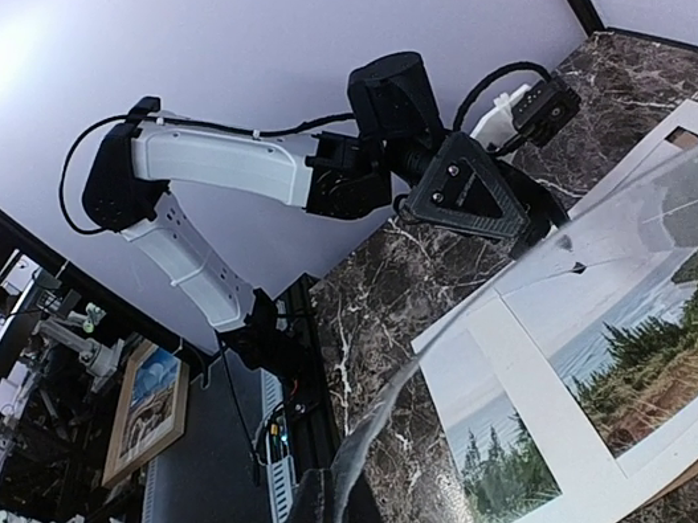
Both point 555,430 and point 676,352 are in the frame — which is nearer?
point 676,352

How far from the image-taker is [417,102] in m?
0.36

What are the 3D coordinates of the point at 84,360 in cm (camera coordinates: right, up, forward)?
(-83.8, -31.9, 125.1)

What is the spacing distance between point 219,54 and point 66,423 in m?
3.54

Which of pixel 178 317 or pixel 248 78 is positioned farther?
pixel 178 317

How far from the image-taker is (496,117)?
0.33m

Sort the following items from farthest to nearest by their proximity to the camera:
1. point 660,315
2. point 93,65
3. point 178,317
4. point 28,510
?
point 28,510 → point 178,317 → point 93,65 → point 660,315

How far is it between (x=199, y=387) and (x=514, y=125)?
2.566 ft

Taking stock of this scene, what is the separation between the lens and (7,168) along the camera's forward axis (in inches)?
24.24

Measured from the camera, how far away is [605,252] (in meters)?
0.42

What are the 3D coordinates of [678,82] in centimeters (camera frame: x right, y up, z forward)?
(43.4, 23.1, 45.5)

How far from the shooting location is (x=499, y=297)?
48.9cm

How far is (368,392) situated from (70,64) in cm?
65.4

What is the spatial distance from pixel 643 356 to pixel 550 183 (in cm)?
27.5

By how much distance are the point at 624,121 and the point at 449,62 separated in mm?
308

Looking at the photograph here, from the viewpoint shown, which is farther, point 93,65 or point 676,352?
point 93,65

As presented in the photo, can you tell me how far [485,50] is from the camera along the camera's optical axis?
687 millimetres

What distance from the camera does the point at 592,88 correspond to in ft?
1.88

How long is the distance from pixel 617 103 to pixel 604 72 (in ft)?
0.30

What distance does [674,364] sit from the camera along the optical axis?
0.30m

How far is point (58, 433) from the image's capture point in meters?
2.81

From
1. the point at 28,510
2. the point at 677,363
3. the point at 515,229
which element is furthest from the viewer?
the point at 28,510

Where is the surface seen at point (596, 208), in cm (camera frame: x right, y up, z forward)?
(27.6, 5.8, 45.4)
